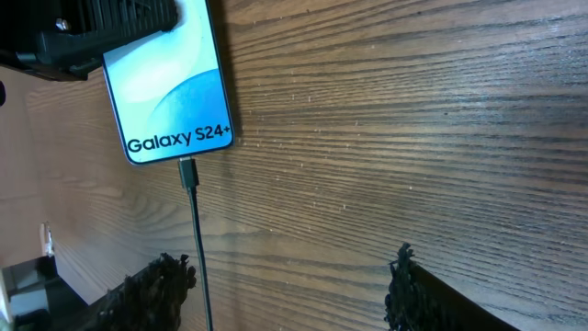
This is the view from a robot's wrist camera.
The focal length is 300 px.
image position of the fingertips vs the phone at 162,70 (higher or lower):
lower
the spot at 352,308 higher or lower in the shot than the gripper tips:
lower
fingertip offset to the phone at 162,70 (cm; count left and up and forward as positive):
(+8.9, +4.5, +13.9)
